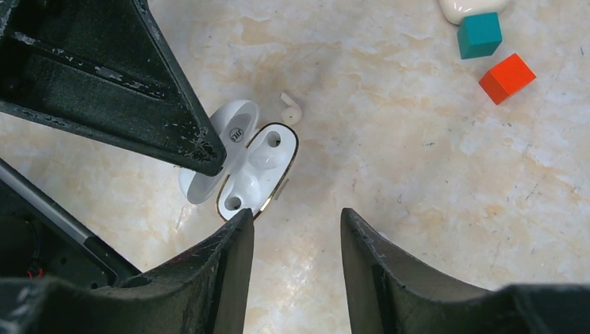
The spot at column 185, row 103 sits 0.136 metres from the camera.
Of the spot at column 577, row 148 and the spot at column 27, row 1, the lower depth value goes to the spot at column 27, row 1.
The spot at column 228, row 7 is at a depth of 0.337 metres.
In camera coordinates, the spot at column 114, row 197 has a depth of 0.328 metres.
